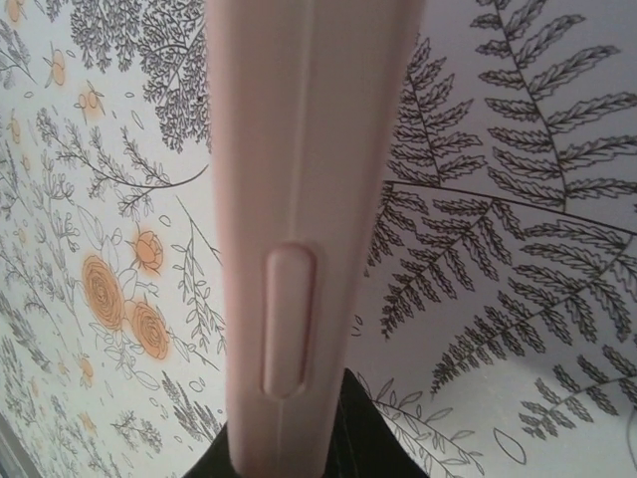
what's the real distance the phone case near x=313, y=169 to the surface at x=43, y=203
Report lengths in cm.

around 23.9 centimeters

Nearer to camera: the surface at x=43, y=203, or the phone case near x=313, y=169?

the phone case near x=313, y=169

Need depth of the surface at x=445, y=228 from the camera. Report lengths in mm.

around 97 millimeters

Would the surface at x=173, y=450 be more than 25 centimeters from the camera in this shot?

no

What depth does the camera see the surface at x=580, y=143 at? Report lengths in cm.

around 7.9 centimeters

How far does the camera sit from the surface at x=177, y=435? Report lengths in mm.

around 195 millimeters

